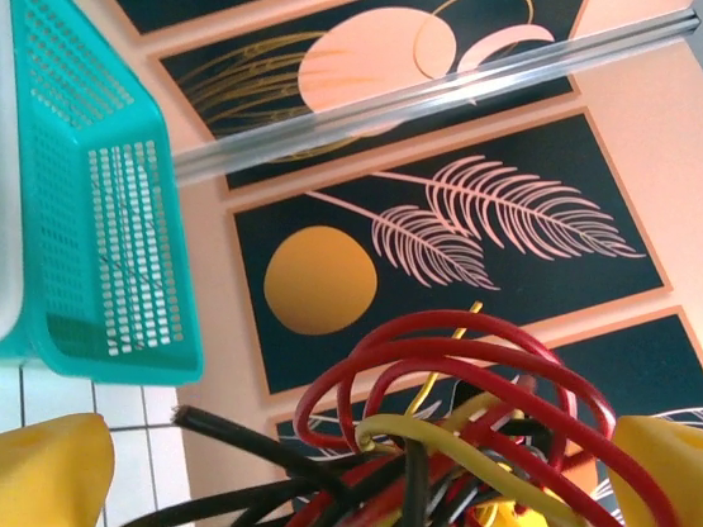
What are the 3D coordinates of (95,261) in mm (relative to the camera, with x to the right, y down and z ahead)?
(-287, -2, 559)

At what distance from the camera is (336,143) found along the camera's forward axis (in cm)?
86.2

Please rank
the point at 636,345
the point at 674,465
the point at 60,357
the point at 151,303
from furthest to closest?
the point at 636,345, the point at 151,303, the point at 60,357, the point at 674,465

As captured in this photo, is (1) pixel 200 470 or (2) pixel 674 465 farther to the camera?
(1) pixel 200 470

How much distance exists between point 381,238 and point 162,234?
1.153 ft

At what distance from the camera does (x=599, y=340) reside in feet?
2.369

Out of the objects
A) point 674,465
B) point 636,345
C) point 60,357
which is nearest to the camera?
point 674,465

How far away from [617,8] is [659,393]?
0.585 m

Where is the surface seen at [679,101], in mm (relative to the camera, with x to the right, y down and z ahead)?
(533, -263, 804)

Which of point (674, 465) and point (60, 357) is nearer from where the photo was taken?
point (674, 465)

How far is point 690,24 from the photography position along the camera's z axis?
81.1cm

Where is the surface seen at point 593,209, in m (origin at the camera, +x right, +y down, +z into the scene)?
(0.376, -0.084, 0.775)

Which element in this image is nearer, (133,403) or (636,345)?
(133,403)

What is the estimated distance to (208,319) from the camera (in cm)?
80.1

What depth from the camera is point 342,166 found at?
849 millimetres

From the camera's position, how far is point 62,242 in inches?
20.42

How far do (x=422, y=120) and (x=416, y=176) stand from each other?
104mm

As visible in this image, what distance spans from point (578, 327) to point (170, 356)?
1.839 feet

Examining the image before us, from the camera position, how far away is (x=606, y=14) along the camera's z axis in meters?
0.778

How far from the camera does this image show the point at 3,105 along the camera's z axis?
32.6 cm

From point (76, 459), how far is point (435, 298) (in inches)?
27.95

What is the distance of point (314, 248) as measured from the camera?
81.6cm

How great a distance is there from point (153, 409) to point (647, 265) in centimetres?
72.0
